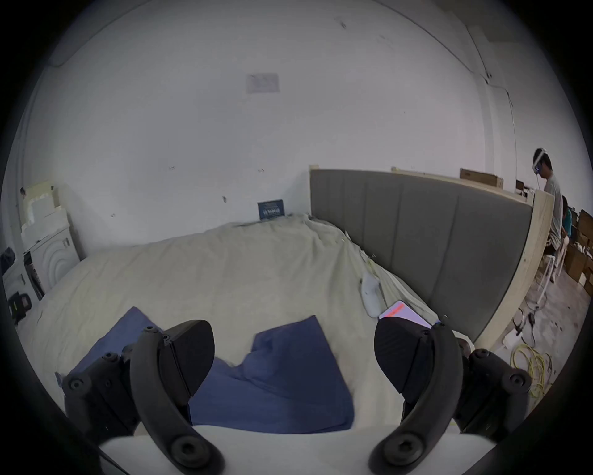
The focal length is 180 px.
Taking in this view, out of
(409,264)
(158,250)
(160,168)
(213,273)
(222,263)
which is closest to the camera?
(409,264)

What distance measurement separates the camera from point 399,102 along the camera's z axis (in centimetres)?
114.7

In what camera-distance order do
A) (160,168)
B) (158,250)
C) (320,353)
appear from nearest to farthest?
1. (320,353)
2. (158,250)
3. (160,168)

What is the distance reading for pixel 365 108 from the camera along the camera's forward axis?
1.115 m

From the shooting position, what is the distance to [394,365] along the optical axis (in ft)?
0.216

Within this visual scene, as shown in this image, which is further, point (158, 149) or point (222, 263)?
point (158, 149)

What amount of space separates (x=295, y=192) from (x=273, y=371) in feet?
3.675

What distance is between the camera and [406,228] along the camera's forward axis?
39.8 cm

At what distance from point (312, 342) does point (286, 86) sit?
1.406 m

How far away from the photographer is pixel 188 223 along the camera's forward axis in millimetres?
1081

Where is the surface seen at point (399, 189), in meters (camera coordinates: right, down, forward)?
(0.271, -0.128, 0.402)

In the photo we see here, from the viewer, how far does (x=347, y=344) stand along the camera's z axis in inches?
12.30

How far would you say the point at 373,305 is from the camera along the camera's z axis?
0.382 metres

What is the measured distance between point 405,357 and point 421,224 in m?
0.386

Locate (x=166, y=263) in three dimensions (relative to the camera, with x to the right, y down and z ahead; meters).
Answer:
(-0.603, 0.117, 0.662)

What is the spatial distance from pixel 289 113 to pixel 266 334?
1251mm

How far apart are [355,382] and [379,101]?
1792 millimetres

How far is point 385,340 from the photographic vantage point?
3.20 inches

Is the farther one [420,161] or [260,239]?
[420,161]

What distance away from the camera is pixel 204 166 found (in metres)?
0.991

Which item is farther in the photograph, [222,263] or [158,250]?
[158,250]

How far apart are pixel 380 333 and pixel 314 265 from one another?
19.17 inches

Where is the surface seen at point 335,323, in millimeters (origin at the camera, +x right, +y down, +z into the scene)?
(89, 196, 365)
